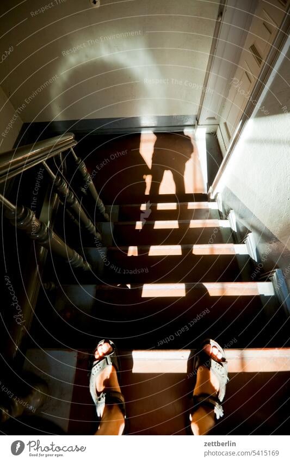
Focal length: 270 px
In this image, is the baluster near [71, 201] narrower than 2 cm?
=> No.
